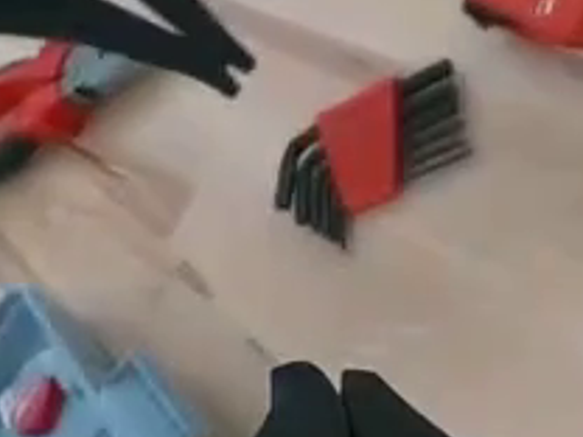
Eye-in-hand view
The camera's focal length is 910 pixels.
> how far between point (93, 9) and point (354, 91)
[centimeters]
~10.0cm
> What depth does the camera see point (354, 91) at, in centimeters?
28.2cm, roughly.
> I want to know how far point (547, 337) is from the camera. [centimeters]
20.9cm from the camera.
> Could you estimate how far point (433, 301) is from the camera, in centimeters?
Depth: 23.4cm.
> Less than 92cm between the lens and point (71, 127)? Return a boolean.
True
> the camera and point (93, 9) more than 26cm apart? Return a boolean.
False
